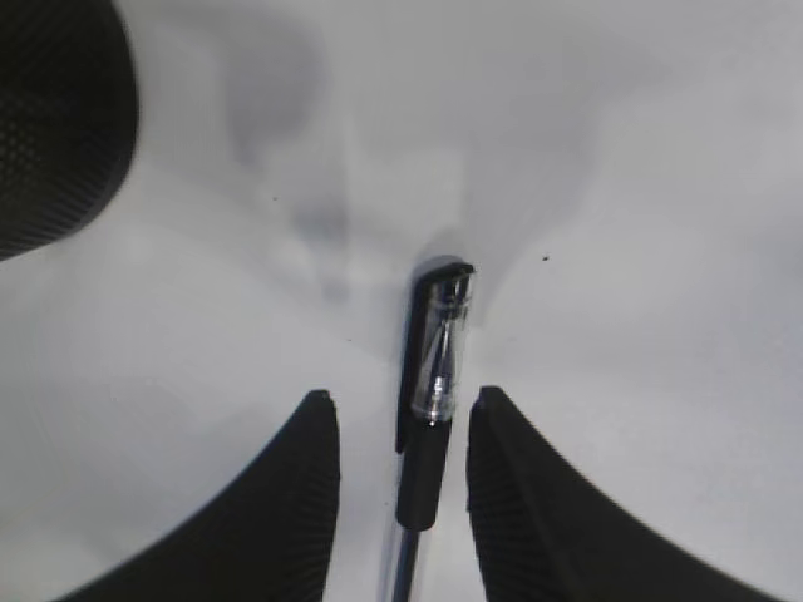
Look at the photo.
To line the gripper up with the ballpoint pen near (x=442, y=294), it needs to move 10 millimetres to the right.
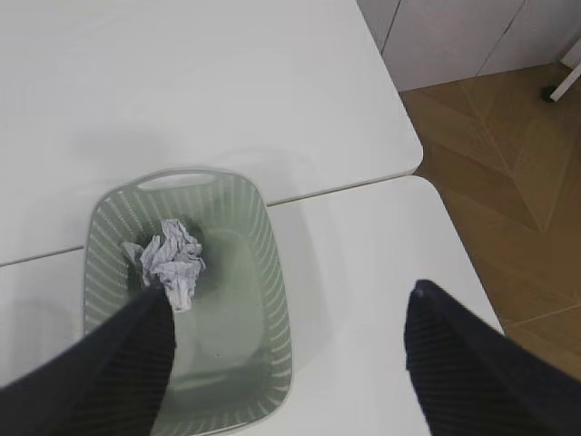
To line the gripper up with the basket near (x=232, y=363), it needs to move 48 millimetres to the left.
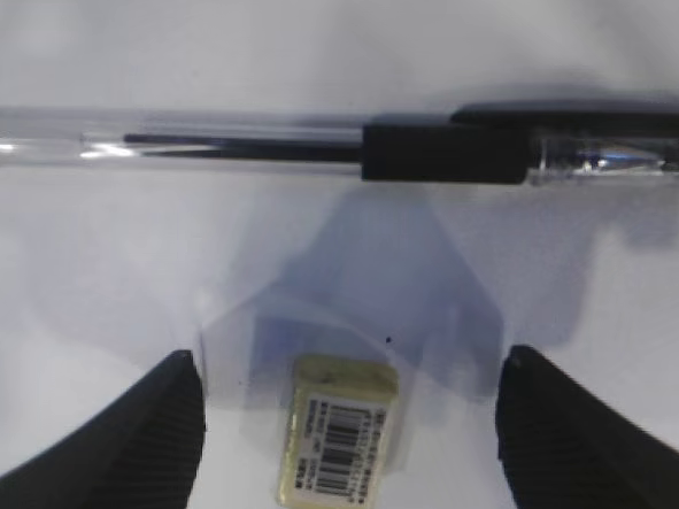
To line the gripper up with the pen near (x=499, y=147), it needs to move 27 millimetres to the right.
